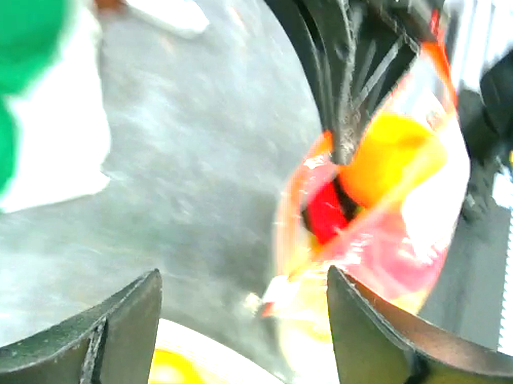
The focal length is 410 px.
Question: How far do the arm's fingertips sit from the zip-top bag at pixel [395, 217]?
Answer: 150 mm.

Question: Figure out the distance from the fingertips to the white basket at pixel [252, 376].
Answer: 197 mm.

